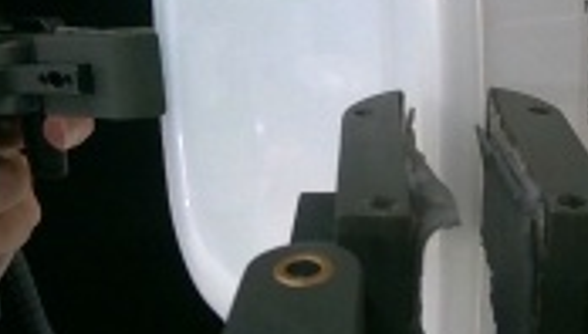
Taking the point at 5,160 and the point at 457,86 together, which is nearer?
the point at 457,86

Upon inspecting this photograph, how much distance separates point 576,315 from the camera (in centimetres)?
7.5

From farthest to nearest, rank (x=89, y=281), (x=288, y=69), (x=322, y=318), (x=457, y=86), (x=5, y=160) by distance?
(x=89, y=281), (x=5, y=160), (x=288, y=69), (x=457, y=86), (x=322, y=318)

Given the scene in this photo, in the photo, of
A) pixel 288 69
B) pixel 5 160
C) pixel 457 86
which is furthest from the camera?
pixel 5 160

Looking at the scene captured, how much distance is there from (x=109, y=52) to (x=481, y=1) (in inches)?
5.30

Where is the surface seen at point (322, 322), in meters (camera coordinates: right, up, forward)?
(0.003, -0.013, 0.063)

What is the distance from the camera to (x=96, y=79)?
0.699 ft

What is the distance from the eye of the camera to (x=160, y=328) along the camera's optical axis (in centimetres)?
136.5

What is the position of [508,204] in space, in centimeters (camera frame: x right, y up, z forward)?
(2.5, -0.4, 8.3)

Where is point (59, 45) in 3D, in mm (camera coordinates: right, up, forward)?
(-65, 35, 213)

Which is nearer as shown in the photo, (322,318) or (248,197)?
(322,318)

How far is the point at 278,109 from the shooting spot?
0.567 feet

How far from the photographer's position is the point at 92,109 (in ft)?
0.710

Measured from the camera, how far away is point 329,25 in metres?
0.140

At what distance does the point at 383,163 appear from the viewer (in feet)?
0.273

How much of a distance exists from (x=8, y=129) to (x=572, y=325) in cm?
23.3

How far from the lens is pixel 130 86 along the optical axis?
211 mm

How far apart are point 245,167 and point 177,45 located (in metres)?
0.045

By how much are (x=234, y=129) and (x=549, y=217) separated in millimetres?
126

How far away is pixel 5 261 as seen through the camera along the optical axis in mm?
289

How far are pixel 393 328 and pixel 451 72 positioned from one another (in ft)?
0.127

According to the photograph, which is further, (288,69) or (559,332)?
(288,69)

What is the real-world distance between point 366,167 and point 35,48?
159 mm
